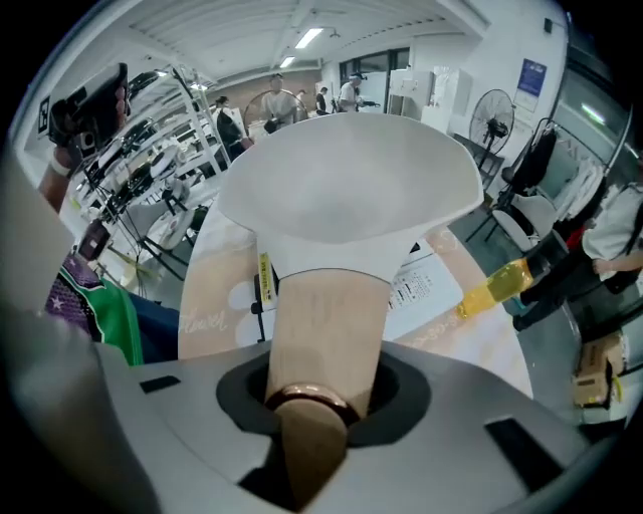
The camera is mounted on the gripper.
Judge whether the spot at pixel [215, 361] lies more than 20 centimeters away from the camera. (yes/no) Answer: no
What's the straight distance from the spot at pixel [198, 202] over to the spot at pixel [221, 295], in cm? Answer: around 168.9 centimeters
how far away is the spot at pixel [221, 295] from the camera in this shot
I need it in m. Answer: around 0.291 meters
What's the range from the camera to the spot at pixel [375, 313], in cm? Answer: around 7.5 centimeters
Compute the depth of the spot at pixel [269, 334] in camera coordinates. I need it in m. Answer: around 0.164 meters
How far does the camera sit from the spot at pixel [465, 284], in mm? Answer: around 269 millimeters
